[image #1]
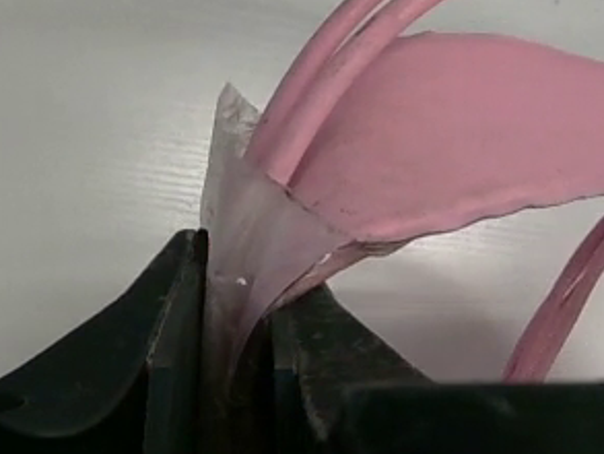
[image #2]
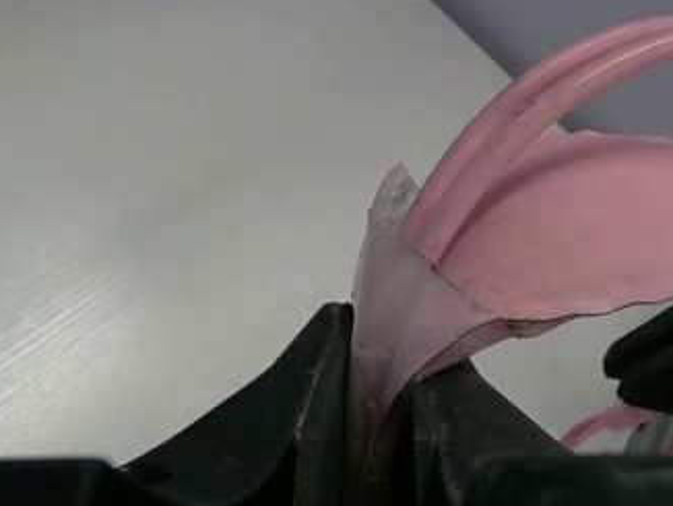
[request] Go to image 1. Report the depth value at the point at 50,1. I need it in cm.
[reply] 29.2 cm
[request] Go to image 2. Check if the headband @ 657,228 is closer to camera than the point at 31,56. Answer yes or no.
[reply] Yes
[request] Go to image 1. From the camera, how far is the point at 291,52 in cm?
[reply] 31.4 cm
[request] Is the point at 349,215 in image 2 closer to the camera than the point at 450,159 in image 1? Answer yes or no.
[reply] No
